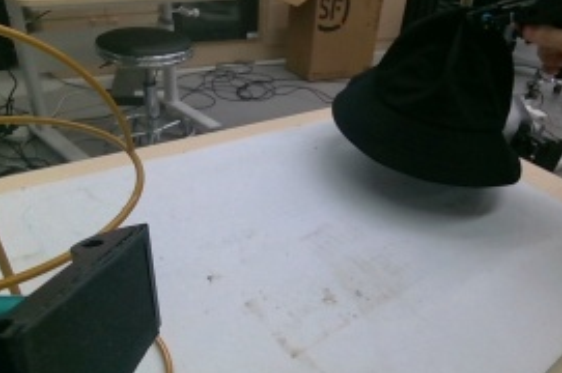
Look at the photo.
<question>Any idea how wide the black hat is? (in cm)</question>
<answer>24.1 cm</answer>
